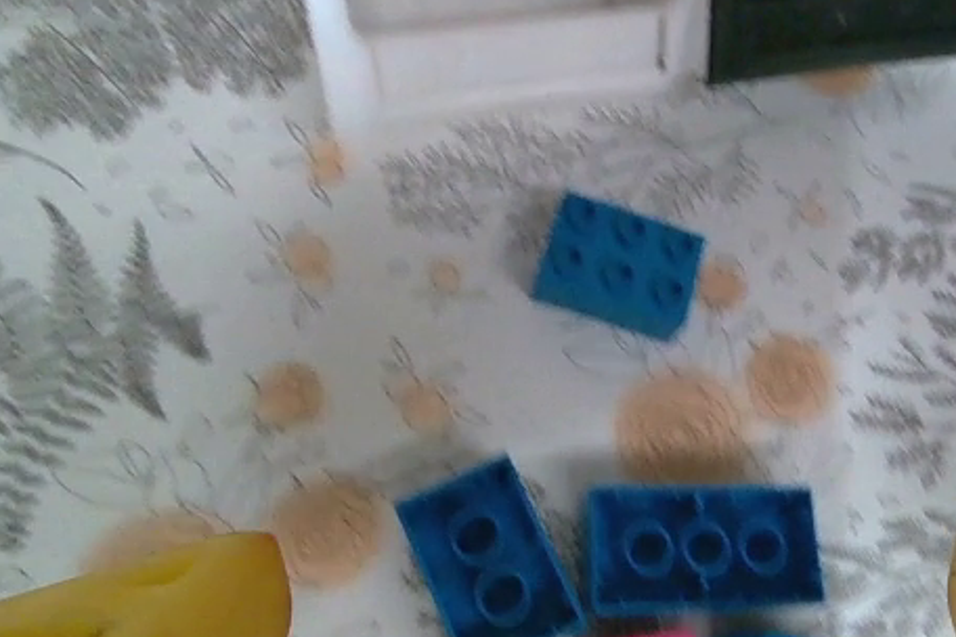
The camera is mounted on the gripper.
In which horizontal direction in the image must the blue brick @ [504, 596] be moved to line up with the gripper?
Right.
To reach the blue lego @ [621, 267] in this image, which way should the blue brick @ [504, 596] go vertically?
Up.
